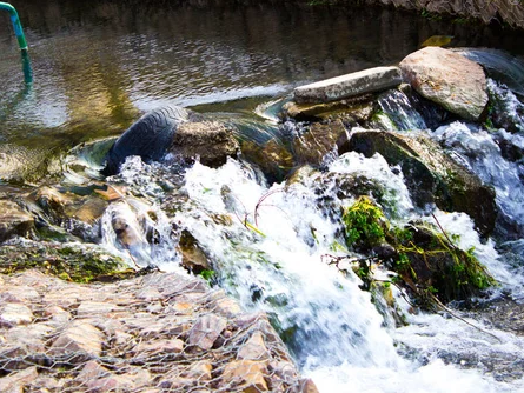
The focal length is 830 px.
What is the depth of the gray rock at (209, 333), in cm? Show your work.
Edges: (217, 315), (196, 347)
Physical size ≈ 14.8 cm
Size in pixels = √((217 - 196)² + (347 - 315)²) = 38 px
Distance from the camera = focal length · physical size / size in pixels = 830 · 14.8 / 38 = 323.3 cm
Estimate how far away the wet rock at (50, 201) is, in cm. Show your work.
Edges: (34, 189), (65, 215)
Physical size ≈ 25.2 cm
Size in pixels = √((65 - 34)² + (215 - 189)²) = 40 px
Distance from the camera = focal length · physical size / size in pixels = 830 · 25.2 / 40 = 522.9 cm
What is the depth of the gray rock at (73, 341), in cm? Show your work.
Edges: (53, 341), (103, 341)
Physical size ≈ 19.4 cm
Size in pixels = 103 - 53 = 50 px
Distance from the camera = focal length · physical size / size in pixels = 830 · 19.4 / 50 = 322.0 cm
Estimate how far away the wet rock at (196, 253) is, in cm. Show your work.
Edges: (182, 230), (210, 270)
Physical size ≈ 28.1 cm
Size in pixels = √((210 - 182)² + (270 - 230)²) = 49 px
Distance from the camera = focal length · physical size / size in pixels = 830 · 28.1 / 49 = 476.0 cm
